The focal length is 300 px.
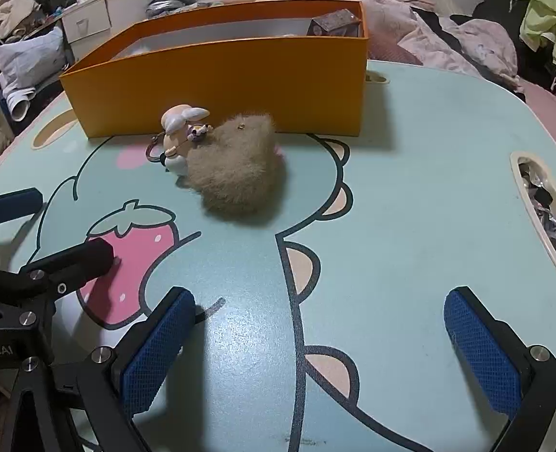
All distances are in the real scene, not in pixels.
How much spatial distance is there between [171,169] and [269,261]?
7.9 centimetres

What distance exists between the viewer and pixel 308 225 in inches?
5.44

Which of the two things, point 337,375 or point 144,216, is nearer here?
point 337,375

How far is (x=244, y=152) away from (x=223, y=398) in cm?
10.3

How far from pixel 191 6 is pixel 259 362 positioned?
5.027 feet

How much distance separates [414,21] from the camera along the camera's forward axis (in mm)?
470

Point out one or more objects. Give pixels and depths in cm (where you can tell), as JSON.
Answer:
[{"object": "low table", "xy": [417, 196], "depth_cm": 14.1}, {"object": "crumpled blanket", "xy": [460, 32]}]

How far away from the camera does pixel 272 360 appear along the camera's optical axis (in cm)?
10.1

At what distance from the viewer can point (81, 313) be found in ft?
0.39

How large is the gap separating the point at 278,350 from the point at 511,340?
0.08 m

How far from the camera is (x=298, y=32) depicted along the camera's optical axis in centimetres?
22.6

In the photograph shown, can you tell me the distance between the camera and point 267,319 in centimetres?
11.2

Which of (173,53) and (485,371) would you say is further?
(173,53)

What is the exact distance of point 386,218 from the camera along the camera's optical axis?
0.14 meters

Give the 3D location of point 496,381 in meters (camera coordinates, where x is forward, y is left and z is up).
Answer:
(0.059, -0.059, -0.046)

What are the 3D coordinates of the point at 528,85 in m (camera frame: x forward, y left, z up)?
(0.568, -0.722, 0.410)

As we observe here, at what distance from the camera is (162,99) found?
0.576 ft

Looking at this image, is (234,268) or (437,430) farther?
(234,268)
